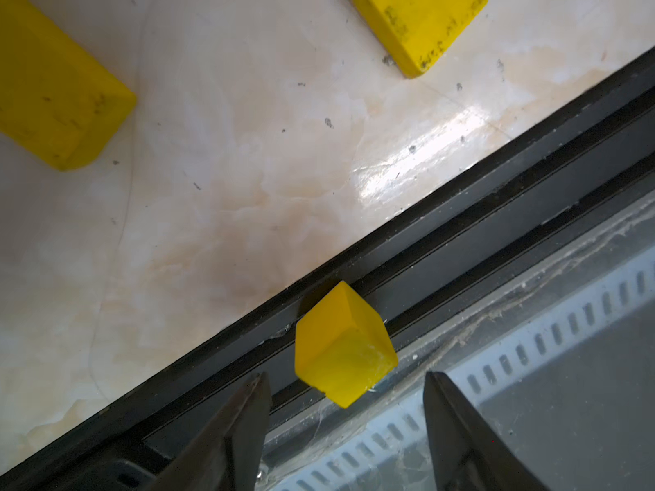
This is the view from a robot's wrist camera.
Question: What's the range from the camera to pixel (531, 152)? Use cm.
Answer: About 11.5 centimetres from the camera.

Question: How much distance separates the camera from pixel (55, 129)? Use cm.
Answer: About 8.4 centimetres.

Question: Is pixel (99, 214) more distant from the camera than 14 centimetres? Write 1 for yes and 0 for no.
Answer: 0

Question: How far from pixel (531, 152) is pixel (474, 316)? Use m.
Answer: Straight line: 0.080 metres.

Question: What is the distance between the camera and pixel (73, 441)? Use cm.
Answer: Close to 14.6 centimetres.

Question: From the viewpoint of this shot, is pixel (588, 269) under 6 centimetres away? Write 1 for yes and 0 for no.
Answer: 0

